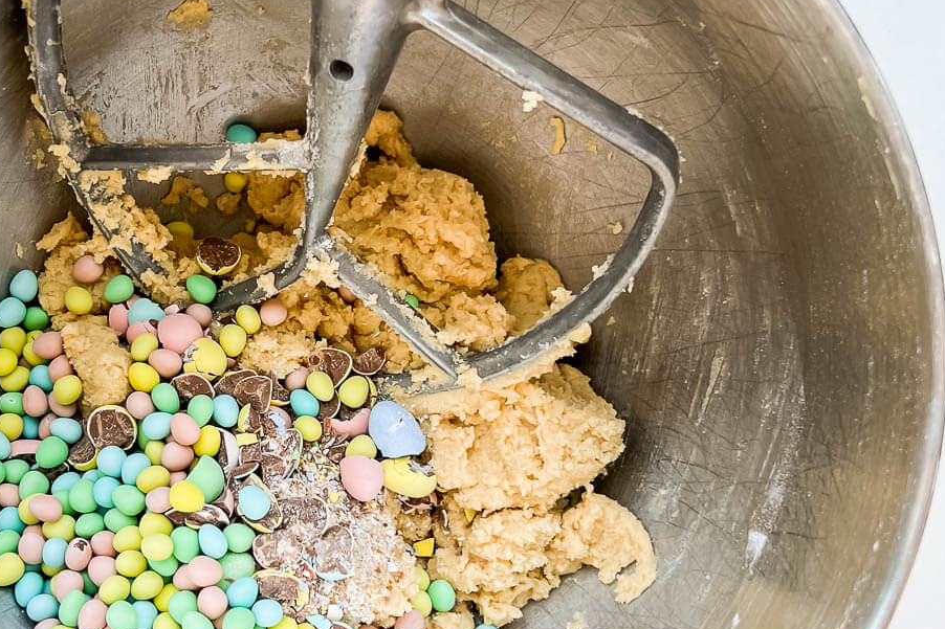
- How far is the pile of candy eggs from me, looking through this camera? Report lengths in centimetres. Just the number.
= 32
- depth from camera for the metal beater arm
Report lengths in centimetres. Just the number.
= 27
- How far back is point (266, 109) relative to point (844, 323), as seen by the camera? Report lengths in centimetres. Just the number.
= 6
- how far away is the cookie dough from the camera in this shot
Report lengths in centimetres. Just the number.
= 33
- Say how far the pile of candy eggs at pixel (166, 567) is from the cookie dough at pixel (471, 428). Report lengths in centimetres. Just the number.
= 8
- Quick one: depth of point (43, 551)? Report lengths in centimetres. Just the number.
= 32
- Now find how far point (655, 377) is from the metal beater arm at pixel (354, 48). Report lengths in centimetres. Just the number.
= 11
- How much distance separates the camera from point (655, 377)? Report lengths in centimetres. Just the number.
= 33
